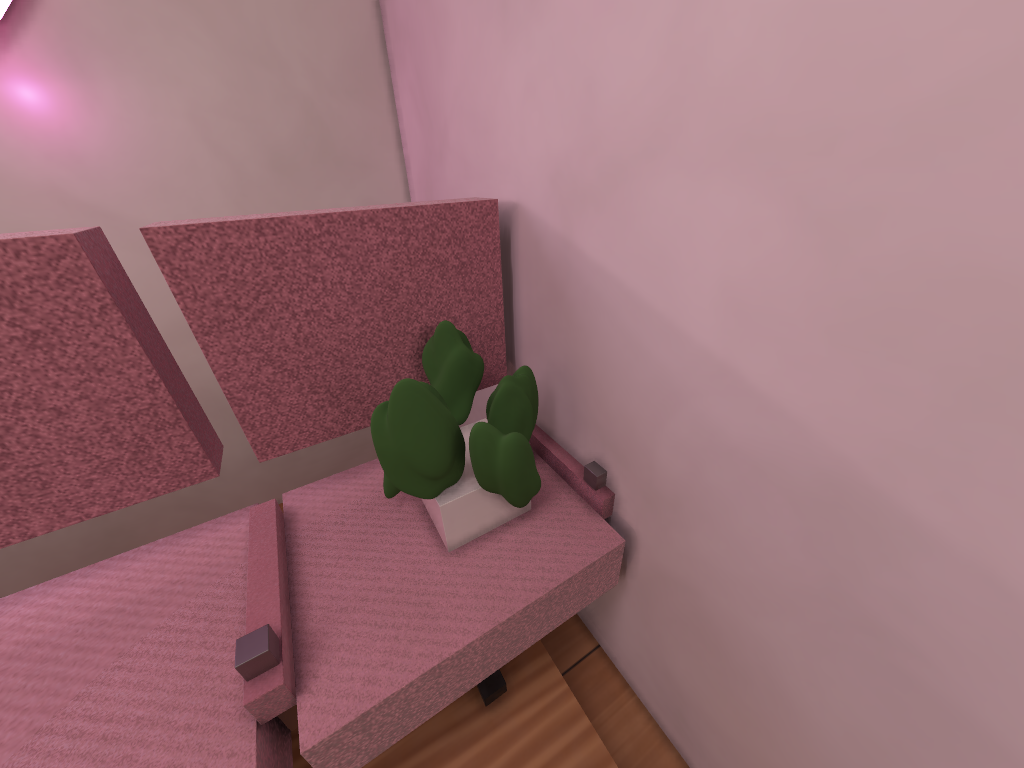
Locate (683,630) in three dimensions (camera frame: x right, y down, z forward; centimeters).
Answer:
(40.6, 58.4, 86.4)

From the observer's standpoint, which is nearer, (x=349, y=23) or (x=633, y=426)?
(x=633, y=426)

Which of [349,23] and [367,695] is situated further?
[349,23]

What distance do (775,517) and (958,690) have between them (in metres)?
0.246

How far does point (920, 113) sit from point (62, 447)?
132.9cm

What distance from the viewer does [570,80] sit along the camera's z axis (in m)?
0.682

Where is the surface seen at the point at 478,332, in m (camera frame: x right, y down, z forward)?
(-0.097, -0.149, 1.052)

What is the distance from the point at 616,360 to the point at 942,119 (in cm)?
52.5

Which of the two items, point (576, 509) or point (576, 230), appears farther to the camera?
point (576, 509)

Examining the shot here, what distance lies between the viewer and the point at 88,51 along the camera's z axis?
1037 mm

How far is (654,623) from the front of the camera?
3.144 feet

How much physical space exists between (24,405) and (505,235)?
40.54 inches

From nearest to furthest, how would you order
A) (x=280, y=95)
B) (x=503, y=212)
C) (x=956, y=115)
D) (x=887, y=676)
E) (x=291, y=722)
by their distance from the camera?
1. (x=956, y=115)
2. (x=887, y=676)
3. (x=291, y=722)
4. (x=503, y=212)
5. (x=280, y=95)

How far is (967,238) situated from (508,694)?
135.2 centimetres

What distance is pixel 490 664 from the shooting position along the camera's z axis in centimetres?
79.2

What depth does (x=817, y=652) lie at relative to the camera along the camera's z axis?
58.9cm

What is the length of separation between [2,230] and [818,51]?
6.488ft

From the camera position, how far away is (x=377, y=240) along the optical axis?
81.6 cm

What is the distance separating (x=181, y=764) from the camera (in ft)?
1.891

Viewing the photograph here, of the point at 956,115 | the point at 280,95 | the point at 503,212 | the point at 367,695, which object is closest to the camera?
the point at 956,115

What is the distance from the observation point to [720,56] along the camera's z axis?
46.7 cm

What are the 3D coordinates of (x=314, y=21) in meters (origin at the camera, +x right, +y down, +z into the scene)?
(-0.673, -1.235, 1.243)

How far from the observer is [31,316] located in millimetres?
598
